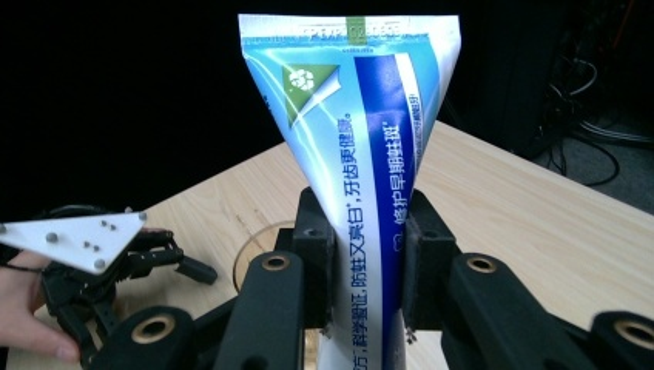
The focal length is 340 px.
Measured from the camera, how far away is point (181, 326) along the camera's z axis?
0.183ft

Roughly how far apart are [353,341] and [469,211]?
1.092ft

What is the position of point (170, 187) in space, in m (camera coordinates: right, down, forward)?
(-0.342, 0.006, 0.733)

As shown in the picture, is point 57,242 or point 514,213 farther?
point 514,213

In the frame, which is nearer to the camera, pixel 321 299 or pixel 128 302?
pixel 321 299

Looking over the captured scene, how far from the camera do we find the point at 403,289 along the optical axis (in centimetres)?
8.4

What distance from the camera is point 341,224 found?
8.2 cm

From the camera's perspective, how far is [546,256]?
0.322 meters

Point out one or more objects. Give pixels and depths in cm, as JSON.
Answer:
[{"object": "tube", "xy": [367, 154], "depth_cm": 8.0}]

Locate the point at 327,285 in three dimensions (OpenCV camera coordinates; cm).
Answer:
(0.0, 2.4, 7.8)

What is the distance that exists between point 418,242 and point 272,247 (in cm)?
21.4

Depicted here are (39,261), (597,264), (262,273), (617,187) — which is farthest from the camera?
(617,187)

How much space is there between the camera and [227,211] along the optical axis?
0.447 metres

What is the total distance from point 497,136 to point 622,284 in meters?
1.241

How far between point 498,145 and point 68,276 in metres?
1.510

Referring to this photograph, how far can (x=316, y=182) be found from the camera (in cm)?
8.3

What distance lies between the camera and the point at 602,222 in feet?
1.116

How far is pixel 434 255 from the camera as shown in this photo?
0.073m
